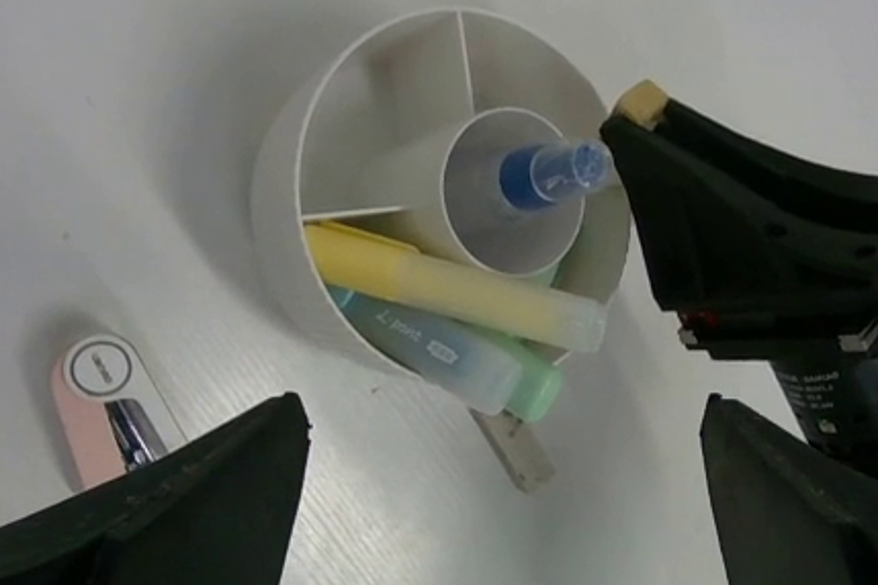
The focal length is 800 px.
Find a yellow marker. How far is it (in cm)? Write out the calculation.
Location: (359, 260)
Endpoints: (444, 314), (458, 265)
Size in the image = √((458 - 444)² + (314 - 265)²) = 51 px
Real size ≈ 1.8 cm
Depth = focal length · real size / size in the image = 800 · 1.8 / 51 = 28.2 cm
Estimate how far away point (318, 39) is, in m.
0.367
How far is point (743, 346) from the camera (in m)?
0.305
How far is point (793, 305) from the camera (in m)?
0.279
